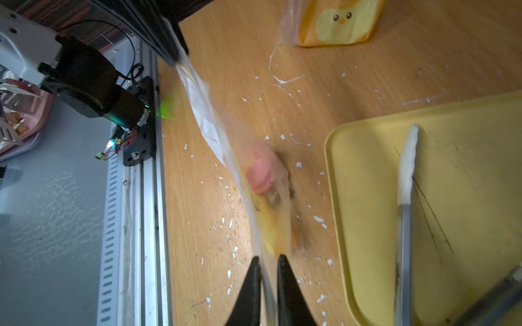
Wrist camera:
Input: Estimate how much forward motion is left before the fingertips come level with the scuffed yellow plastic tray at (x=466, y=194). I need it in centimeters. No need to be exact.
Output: 9 cm from the fingertips.
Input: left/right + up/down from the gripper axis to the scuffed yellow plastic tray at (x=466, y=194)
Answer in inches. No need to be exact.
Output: It's 8 in right and 1 in down.
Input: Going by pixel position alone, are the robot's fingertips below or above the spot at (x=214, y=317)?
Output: In the 2D image, the robot's fingertips are above the spot at (x=214, y=317).
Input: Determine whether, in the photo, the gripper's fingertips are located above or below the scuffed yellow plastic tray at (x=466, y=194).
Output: The gripper's fingertips appear below the scuffed yellow plastic tray at (x=466, y=194) in the photo.
